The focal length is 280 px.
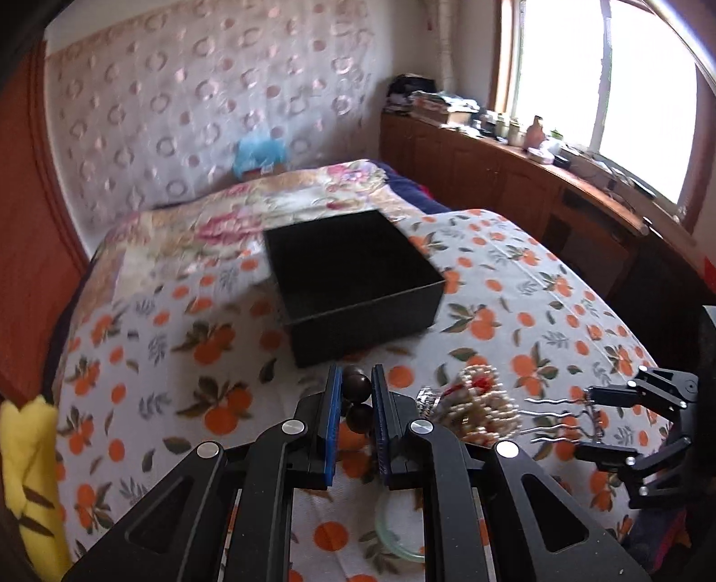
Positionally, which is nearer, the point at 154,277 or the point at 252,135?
the point at 154,277

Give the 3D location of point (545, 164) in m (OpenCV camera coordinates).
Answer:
(0.936, -0.647, 1.057)

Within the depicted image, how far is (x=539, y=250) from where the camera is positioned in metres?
0.369

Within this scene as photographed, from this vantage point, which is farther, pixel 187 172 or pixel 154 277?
pixel 187 172

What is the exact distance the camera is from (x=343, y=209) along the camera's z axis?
3.370 ft

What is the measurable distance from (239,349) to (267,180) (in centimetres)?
118.8

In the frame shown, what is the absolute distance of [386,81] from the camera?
1.727 m

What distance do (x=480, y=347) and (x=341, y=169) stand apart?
1292 mm

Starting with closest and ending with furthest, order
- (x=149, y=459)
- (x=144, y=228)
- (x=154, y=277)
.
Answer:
1. (x=149, y=459)
2. (x=154, y=277)
3. (x=144, y=228)

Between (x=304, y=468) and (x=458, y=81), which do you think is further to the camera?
(x=458, y=81)

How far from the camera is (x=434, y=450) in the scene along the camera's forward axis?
0.066 metres

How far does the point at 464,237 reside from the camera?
0.371 m

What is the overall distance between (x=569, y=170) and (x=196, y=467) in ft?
5.776

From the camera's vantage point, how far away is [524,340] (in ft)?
0.785

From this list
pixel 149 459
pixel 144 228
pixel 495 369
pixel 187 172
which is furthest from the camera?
pixel 187 172

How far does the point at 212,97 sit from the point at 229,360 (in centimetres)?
189.2

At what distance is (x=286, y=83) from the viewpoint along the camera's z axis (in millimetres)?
1471

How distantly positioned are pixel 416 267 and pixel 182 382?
0.754ft

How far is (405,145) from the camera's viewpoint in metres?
1.824

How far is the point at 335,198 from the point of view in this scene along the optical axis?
3.651 ft

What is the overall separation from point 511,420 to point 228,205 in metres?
1.221

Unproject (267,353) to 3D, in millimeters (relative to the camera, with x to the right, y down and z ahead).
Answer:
(-76, 52, 221)

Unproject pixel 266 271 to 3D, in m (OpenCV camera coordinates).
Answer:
(-0.101, -0.022, 0.298)
